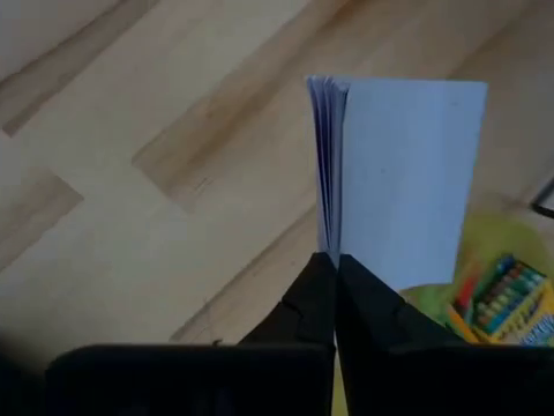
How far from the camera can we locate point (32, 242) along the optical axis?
0.188m

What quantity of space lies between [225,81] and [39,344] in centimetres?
17.0

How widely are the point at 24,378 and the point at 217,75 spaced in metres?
0.184

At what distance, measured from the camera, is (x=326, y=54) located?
207 mm

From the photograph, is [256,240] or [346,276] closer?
[346,276]

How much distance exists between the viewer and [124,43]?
17.5cm

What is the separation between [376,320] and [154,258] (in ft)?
0.551

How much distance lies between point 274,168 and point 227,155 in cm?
2.8

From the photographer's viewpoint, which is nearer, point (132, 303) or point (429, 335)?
point (429, 335)

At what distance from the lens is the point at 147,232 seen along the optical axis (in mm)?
205

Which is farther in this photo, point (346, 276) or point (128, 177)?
point (128, 177)

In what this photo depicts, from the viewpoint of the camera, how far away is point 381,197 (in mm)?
121

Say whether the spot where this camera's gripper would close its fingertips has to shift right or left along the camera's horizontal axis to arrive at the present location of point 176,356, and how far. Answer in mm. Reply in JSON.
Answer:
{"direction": "left", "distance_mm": 26}

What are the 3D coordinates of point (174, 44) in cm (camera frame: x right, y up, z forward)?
(-4.9, 7.8, 18.2)

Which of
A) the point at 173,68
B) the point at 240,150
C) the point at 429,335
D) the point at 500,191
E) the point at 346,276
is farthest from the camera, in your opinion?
the point at 500,191

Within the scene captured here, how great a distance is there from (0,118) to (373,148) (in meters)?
0.161

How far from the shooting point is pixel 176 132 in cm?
19.4

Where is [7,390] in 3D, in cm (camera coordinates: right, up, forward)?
(-13.0, -8.8, 18.6)

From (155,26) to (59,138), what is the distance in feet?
0.223

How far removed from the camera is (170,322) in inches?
8.89

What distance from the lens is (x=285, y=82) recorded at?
0.205 meters

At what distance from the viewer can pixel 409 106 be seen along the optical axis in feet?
0.371

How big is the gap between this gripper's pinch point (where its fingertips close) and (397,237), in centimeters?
3.4

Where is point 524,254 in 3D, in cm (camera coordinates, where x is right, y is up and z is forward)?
(22.4, -4.2, 32.2)

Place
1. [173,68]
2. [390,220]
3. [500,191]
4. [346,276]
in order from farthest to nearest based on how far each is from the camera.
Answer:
1. [500,191]
2. [173,68]
3. [390,220]
4. [346,276]

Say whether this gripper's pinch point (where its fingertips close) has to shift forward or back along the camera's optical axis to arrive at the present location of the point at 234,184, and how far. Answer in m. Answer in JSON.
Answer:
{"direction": "forward", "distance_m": 0.105}

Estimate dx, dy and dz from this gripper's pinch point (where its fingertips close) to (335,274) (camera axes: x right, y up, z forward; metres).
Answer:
(-0.003, 0.004, -0.019)
